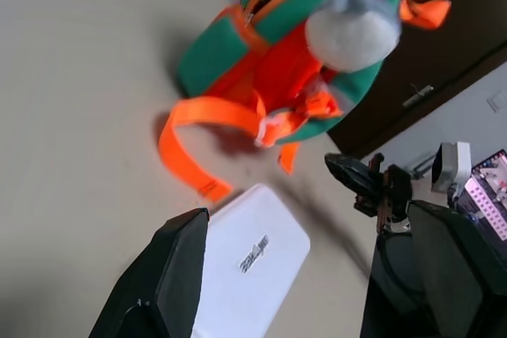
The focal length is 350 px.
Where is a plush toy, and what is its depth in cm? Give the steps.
Location: (287, 60)
Endpoints: (230, 6), (341, 118)
Span in pixels = √((341 - 230)² + (118 - 6)²) = 158 px
Real span ≈ 17.3 cm
Depth = focal length × real span / span in pixels = 350 × 17.3 / 158 = 38.3 cm
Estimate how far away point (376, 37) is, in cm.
32.1
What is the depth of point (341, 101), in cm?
41.9
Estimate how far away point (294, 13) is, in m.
0.34
